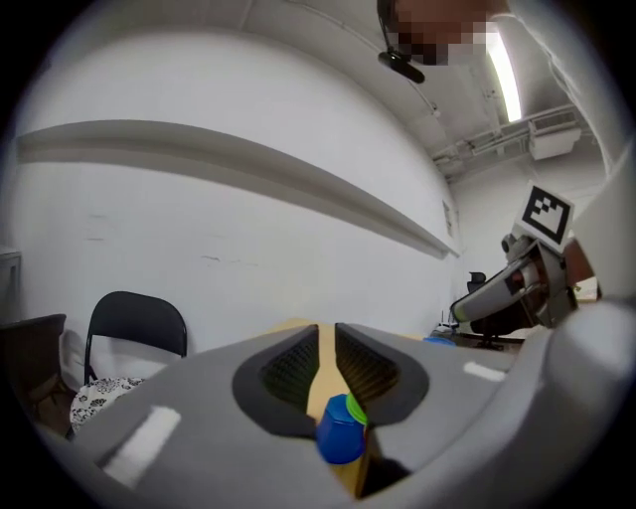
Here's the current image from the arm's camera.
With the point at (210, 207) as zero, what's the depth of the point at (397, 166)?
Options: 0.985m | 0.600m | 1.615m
0.600m
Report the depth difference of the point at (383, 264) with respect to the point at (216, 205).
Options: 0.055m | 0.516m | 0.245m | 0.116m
0.516m
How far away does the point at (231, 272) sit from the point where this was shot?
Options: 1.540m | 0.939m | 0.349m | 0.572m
0.572m
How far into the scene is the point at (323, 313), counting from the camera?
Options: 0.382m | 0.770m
0.770m
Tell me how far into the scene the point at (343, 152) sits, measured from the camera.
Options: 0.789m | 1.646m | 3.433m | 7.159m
0.789m
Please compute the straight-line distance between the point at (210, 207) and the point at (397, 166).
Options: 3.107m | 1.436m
1.436m
